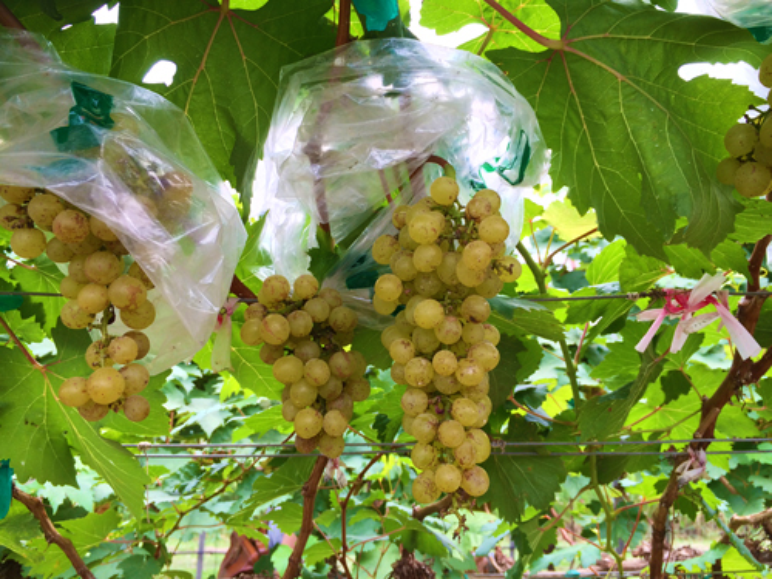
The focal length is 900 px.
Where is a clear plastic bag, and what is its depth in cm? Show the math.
Position in the image: (386, 147)
Opposite edges: (253, 196), (519, 94)
Span in pixels = sqrt((519 - 253)^2 + (196 - 94)^2) = 285 px
Actual span ≈ 19.9 cm
Depth = focal length * actual span / span in pixels = 900 * 19.9 / 285 = 62.8 cm
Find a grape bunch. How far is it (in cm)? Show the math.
Position in the image: (443, 329)
Opposite edges: (443, 178), (443, 490)
Span in pixels = 490 - 178 = 312 px
Actual span ≈ 19.0 cm
Depth = focal length * actual span / span in pixels = 900 * 19.0 / 312 = 54.8 cm
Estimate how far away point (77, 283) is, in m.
0.532
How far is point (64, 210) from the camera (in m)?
0.521
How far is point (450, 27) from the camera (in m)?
0.821
